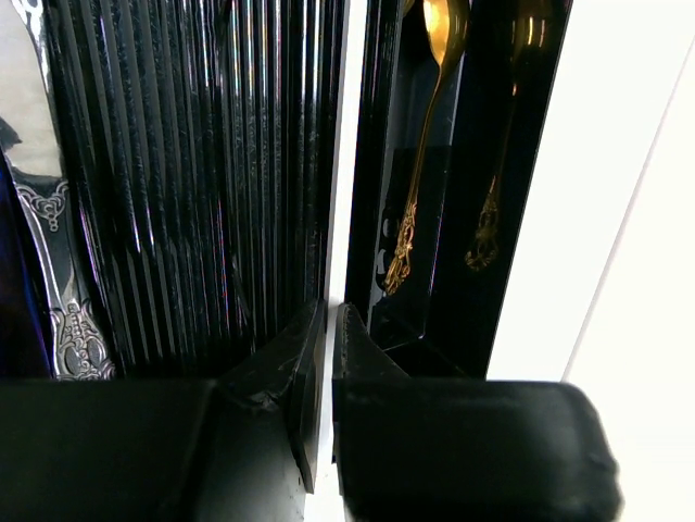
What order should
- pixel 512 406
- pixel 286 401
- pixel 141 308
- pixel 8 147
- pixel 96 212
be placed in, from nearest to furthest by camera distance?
pixel 512 406, pixel 286 401, pixel 8 147, pixel 96 212, pixel 141 308

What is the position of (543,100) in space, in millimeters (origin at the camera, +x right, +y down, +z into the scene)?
(77, -65, 167)

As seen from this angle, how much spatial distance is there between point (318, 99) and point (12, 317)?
0.427 feet

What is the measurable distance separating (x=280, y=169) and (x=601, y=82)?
0.710ft

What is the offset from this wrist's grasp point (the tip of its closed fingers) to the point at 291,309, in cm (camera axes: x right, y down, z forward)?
(-2.0, 0.4, 4.9)

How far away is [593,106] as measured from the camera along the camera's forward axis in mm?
265

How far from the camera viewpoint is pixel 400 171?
0.659 feet

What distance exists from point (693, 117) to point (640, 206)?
0.07 meters

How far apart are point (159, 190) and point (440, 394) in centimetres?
14.0

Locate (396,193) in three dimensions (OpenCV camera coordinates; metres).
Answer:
(0.024, -0.035, 0.205)

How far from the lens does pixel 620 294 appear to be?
353 millimetres

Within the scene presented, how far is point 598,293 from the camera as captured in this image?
0.37 metres

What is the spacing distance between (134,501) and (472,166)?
20.3cm

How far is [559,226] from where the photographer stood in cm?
30.1

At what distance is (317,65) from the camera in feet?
0.52

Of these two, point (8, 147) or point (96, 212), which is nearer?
point (8, 147)

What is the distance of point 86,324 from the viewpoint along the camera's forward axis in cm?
15.1

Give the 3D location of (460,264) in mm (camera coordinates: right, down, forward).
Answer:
(60, 0, 224)

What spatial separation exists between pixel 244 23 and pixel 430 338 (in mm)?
186

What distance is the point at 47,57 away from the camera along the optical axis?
119mm

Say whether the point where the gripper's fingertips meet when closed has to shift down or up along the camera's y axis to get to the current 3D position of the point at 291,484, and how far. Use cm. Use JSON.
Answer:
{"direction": "down", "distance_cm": 1.9}

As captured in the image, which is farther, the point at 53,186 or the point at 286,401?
the point at 53,186

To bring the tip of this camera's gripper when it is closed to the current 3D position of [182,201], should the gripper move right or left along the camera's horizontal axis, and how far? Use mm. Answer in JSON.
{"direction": "left", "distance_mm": 53}

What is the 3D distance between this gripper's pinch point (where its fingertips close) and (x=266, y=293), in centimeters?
4.9

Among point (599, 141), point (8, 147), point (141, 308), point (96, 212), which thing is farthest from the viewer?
point (599, 141)

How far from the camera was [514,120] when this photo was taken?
7.26 inches

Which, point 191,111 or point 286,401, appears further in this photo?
point 191,111
